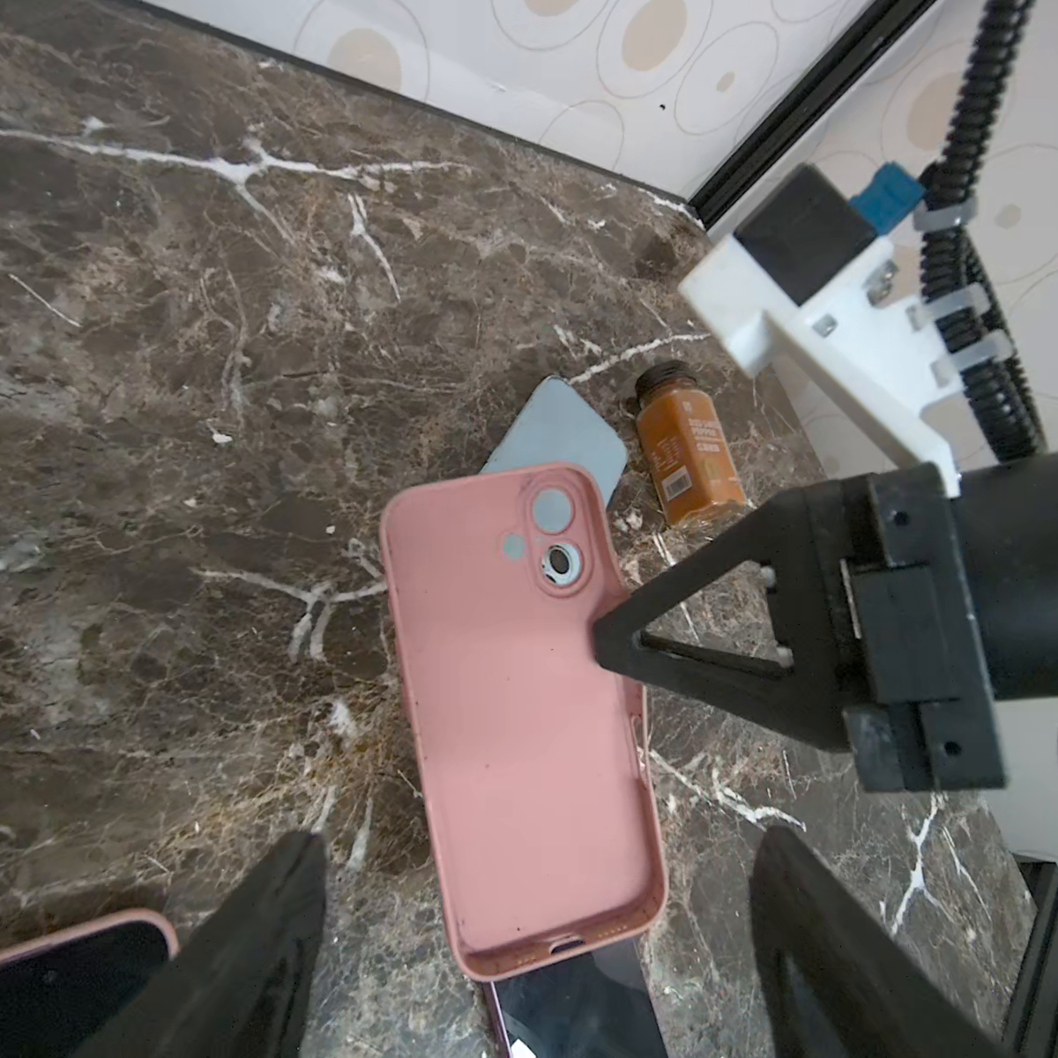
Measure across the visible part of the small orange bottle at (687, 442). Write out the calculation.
True size: about 5.6 cm
Opposite edges: (643, 459), (722, 430)
Size in the image = sqrt((722 - 643)^2 + (459 - 430)^2) = 84 px
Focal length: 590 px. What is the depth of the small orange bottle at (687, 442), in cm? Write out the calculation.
Distance = focal length * true size / size in the image = 590 * 5.6 / 84 = 39.3 cm
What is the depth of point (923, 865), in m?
0.430
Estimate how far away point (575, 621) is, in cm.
20.3
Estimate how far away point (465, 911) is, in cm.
19.2
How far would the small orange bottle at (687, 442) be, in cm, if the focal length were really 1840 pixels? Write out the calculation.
Distance = focal length * true size / size in the image = 1840 * 5.6 / 84 = 122.7 cm
